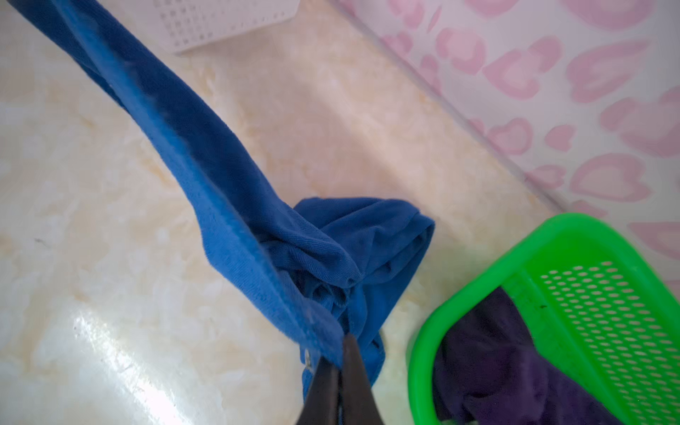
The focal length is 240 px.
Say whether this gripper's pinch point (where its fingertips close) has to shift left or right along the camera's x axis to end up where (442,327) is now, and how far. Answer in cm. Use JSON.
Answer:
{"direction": "right", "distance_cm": 8.0}

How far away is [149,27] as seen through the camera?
0.858 feet

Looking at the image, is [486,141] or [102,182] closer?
[102,182]

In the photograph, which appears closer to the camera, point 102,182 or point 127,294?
point 127,294

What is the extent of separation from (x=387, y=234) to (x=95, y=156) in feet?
1.106

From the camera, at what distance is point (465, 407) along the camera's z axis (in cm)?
16.6

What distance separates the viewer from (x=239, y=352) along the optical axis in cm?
23.9

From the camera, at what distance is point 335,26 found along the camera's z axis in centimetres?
37.3

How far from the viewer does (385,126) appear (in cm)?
34.0

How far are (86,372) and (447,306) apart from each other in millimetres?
323

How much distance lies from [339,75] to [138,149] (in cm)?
27.3

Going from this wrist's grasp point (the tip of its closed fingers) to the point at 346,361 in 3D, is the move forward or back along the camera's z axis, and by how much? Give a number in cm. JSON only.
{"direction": "back", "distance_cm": 1.7}

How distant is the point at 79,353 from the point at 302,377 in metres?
0.206

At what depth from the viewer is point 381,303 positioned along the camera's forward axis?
10.25 inches

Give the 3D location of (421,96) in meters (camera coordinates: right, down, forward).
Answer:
(0.127, -0.167, 0.364)

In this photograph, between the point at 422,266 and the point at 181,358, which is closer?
the point at 181,358

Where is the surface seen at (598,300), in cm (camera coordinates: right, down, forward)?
(28.1, 8.8, 25.7)

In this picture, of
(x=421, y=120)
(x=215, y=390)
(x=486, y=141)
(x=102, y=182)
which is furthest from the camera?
(x=486, y=141)

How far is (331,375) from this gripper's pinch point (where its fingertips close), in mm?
22

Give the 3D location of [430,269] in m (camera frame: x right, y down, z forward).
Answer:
(0.114, 0.065, 0.294)

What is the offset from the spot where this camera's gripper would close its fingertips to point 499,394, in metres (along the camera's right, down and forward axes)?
(0.106, 0.060, 0.060)

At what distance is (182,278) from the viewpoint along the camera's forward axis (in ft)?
0.814

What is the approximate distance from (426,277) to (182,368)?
0.273 m

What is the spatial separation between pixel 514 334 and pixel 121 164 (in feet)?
1.480

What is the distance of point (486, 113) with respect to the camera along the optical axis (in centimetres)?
36.3

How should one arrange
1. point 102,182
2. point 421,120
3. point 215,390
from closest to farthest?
point 215,390 < point 102,182 < point 421,120

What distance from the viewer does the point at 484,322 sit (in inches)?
9.43
